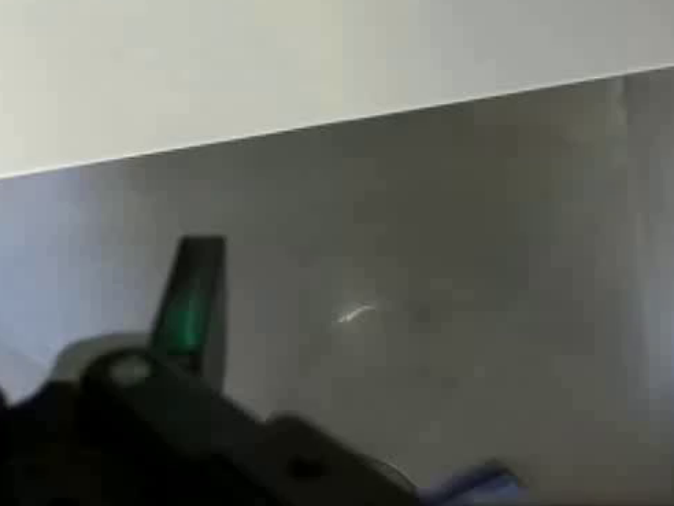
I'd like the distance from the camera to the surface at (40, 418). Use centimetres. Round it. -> Around 11 centimetres
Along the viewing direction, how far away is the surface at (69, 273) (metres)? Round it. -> Around 0.56 metres
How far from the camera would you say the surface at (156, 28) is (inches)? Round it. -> Around 15 inches
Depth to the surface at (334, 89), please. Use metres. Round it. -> Around 0.39 metres
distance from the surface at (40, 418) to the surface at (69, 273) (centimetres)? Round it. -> Around 47 centimetres
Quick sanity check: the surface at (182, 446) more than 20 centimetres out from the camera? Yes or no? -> No
